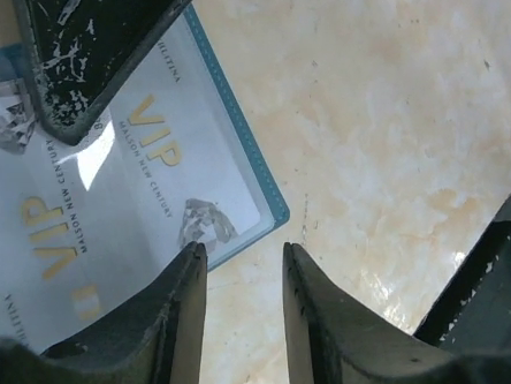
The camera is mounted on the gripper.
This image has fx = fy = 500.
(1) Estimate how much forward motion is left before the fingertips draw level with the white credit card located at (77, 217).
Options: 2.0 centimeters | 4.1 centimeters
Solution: 2.0 centimeters
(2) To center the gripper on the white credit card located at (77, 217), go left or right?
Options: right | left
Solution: left
